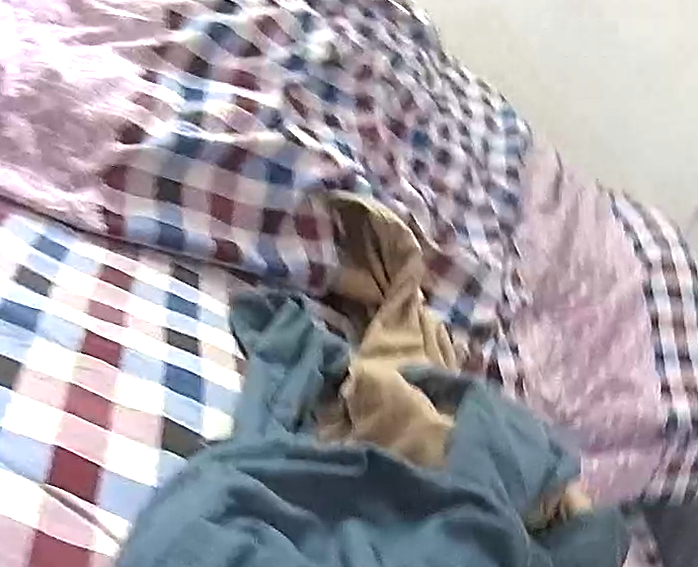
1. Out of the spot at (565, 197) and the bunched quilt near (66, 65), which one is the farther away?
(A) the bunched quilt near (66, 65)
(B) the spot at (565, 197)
B
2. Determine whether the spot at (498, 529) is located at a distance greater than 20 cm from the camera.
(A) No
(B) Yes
B
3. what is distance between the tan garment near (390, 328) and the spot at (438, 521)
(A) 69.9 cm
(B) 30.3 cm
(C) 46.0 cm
B
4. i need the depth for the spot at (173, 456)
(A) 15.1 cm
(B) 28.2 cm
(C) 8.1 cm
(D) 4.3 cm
B
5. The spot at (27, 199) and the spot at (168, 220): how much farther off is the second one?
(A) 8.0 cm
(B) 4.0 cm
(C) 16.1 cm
A
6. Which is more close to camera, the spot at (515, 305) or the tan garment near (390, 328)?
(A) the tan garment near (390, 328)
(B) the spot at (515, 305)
A
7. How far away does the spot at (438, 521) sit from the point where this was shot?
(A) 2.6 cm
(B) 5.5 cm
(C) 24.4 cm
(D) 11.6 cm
C
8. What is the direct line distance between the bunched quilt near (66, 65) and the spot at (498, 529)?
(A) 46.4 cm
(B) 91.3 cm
A
